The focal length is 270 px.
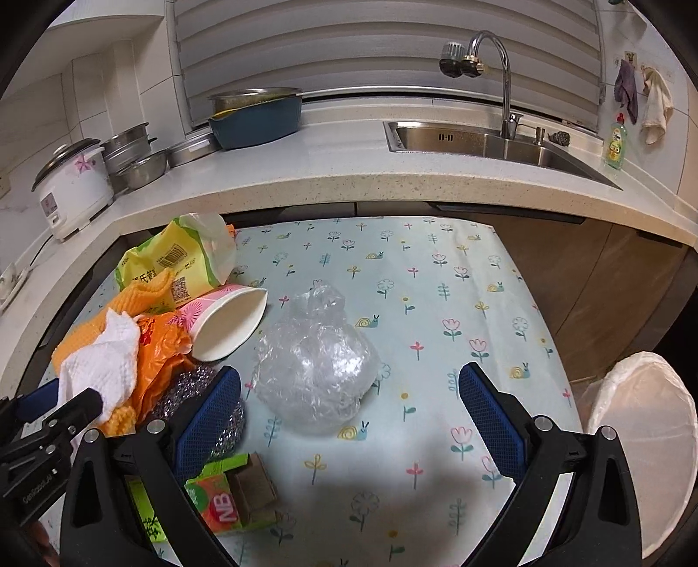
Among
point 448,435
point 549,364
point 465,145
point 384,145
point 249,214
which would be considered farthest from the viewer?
point 465,145

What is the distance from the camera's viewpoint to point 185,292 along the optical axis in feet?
0.72

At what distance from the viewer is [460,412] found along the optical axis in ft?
0.54

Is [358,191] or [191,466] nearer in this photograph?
[191,466]

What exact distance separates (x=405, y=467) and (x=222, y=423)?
0.12 metres

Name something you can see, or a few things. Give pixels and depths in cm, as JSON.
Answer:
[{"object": "small carton", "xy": [218, 502], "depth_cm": 11.1}]

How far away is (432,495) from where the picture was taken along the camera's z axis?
0.12m

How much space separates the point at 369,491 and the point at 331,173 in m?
0.35

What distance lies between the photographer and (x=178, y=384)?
153 millimetres

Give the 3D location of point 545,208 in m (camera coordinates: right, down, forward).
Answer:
(0.301, -0.131, 0.324)

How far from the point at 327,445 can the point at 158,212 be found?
0.47 m

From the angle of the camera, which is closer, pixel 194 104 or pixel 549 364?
pixel 549 364

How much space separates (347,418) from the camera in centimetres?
14.9

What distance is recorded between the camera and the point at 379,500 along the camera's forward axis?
5.03 inches

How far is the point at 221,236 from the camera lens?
217 mm

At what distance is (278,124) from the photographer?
1.935 ft

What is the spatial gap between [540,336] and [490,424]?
16.9 cm

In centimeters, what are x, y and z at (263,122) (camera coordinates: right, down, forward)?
(-21.9, -42.8, 55.7)
